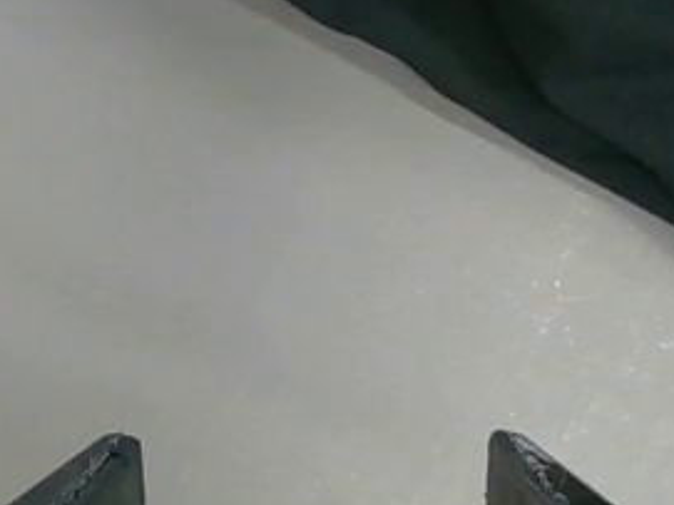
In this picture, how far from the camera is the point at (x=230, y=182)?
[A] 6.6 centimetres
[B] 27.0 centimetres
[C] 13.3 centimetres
[B]

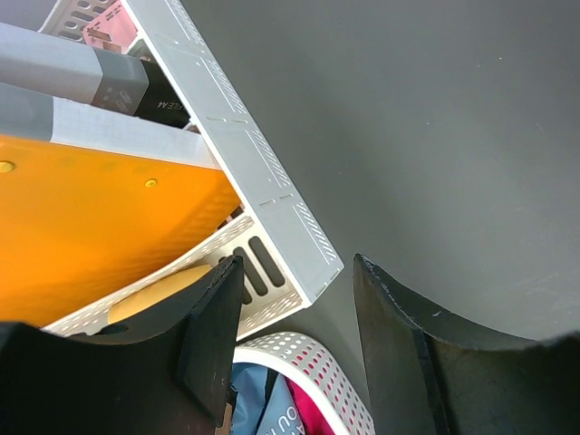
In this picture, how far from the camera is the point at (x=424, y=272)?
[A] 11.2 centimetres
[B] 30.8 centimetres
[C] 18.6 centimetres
[B]

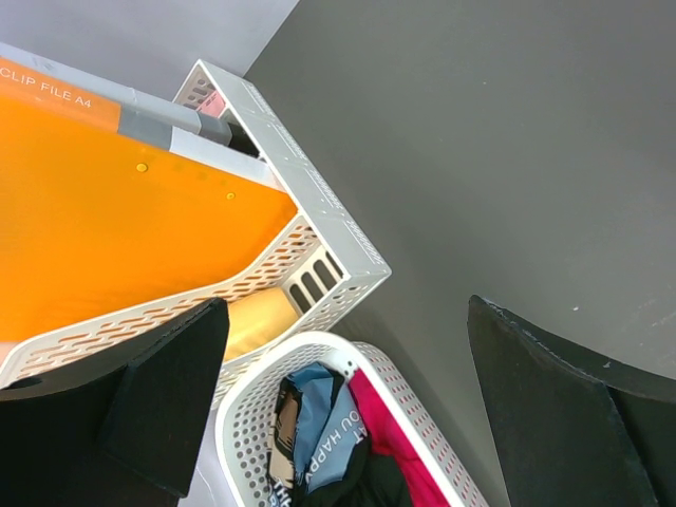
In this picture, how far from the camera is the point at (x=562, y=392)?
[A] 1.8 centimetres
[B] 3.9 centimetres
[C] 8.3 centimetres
[C]

